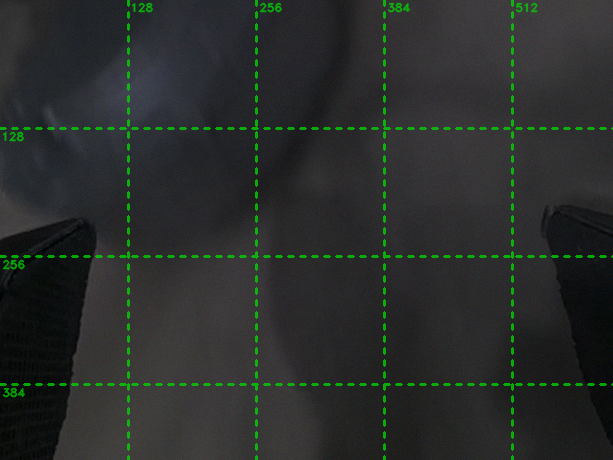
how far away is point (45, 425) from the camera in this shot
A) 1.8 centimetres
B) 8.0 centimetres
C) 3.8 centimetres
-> B) 8.0 centimetres
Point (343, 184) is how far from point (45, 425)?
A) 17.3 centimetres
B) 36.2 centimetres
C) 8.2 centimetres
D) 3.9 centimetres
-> C) 8.2 centimetres
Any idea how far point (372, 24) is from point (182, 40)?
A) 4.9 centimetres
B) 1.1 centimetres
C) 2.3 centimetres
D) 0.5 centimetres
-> A) 4.9 centimetres
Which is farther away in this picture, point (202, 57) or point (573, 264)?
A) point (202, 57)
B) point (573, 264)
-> A) point (202, 57)
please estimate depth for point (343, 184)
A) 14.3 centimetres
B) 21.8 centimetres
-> A) 14.3 centimetres
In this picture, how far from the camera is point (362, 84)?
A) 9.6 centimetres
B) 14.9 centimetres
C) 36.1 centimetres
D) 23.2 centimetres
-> B) 14.9 centimetres
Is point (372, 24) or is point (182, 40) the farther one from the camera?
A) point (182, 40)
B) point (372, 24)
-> B) point (372, 24)
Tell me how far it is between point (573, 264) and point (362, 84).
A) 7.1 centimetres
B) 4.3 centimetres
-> A) 7.1 centimetres
